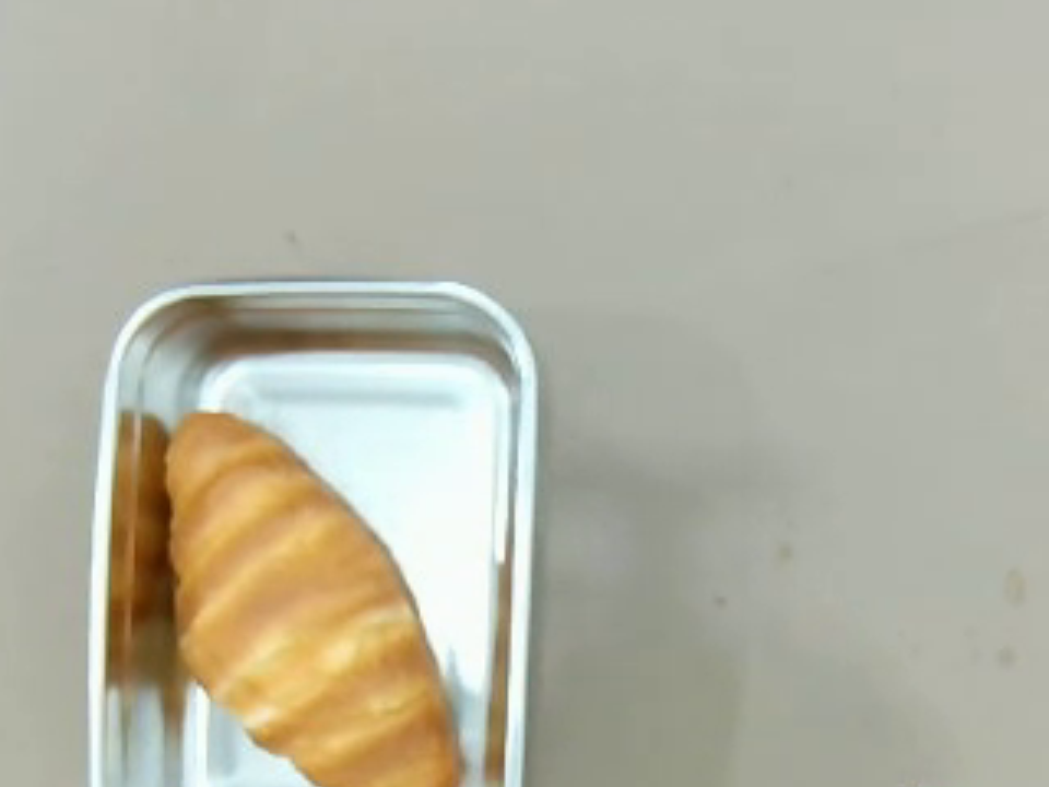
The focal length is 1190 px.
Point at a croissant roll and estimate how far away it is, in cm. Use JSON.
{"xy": [293, 608], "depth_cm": 34.8}
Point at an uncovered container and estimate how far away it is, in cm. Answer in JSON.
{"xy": [395, 382], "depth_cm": 38.5}
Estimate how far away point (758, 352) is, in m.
0.382
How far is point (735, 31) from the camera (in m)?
0.381
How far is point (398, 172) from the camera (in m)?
0.386
